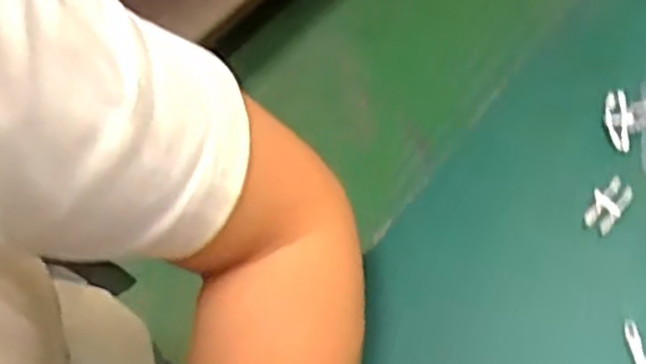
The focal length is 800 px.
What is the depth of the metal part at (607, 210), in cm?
41.6
